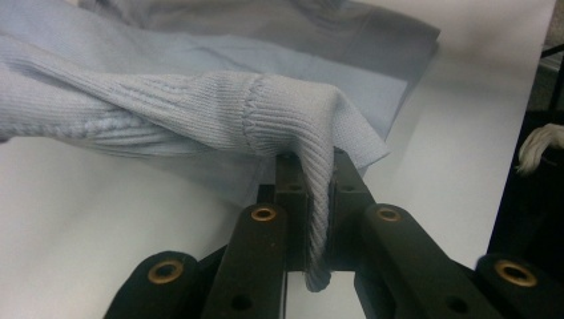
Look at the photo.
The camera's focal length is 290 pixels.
how far between point 180,277 and point 431,125
(in m)
0.198 m
Does the knit seen at 200,113 fall at a range of less than 0.06 m from the camera?
nope
Could you estimate how far point 249,67 is from the camera (m)?
0.216 m
